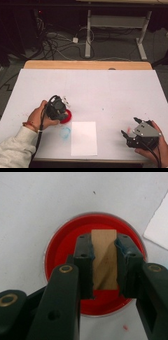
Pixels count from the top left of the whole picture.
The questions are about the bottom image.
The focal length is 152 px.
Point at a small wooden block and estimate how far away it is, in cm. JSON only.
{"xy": [105, 246], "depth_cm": 9.7}
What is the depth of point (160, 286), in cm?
6.4
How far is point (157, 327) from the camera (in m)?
0.062
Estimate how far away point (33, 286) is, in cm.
13.0
